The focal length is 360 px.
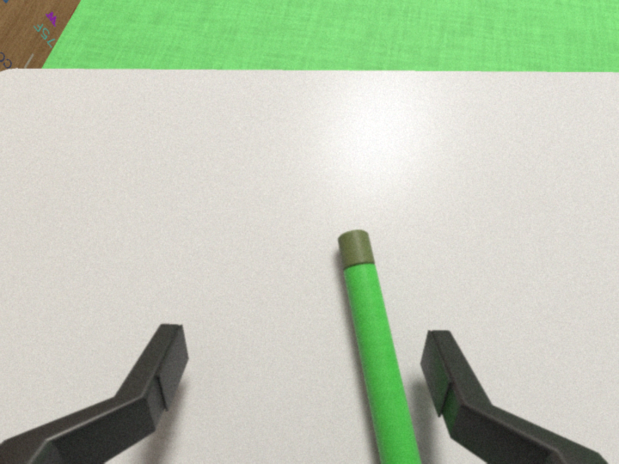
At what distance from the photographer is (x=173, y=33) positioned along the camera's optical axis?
0.627 ft

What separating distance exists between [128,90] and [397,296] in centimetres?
16.2

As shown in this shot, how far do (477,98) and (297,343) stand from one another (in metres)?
0.142

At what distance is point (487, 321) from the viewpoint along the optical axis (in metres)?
0.137

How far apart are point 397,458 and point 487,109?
0.153 meters

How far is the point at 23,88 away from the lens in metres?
0.180

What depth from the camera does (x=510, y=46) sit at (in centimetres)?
18.4

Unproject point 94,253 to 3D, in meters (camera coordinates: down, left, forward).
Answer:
(0.009, 0.090, 0.149)

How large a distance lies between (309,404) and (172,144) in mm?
127

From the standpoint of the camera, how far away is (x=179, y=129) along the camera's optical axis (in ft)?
0.557

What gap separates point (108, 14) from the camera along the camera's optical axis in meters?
0.197

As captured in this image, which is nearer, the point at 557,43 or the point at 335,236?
the point at 335,236

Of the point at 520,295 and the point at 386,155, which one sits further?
the point at 386,155

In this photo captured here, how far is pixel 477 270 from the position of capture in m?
0.144

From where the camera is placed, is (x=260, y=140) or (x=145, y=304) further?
(x=260, y=140)

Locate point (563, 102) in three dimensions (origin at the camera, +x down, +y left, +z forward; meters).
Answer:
(-0.062, -0.122, 0.171)

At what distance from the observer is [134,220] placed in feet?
0.505

